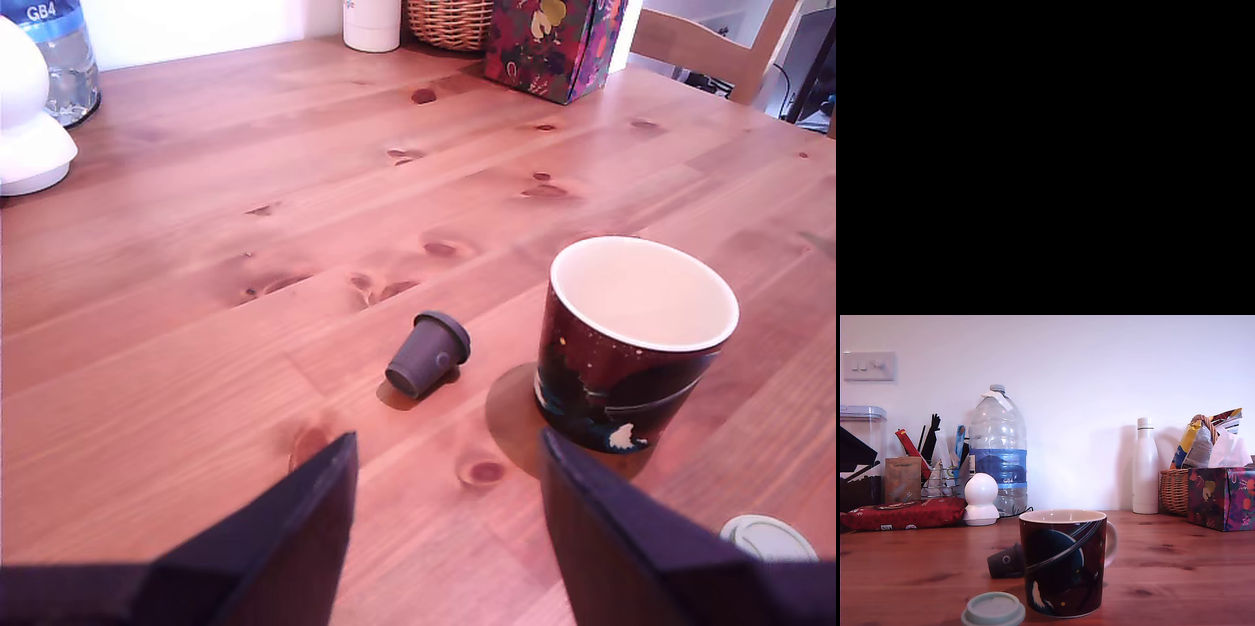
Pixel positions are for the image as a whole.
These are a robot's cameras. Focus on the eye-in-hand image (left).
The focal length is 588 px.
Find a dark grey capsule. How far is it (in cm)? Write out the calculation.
Position in the image: (427, 353)
Endpoints: (408, 397), (453, 319)
Size in the image = √((453 − 408)² + (397 − 319)²) = 90 px
Actual size ≈ 4.7 cm
Distance = focal length × actual size ÷ size in the image = 588 × 4.7 ÷ 90 = 30.7 cm
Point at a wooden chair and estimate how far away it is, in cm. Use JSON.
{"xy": [711, 45], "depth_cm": 84.8}
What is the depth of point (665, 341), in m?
0.30
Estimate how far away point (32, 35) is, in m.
0.44
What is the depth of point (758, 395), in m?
0.33
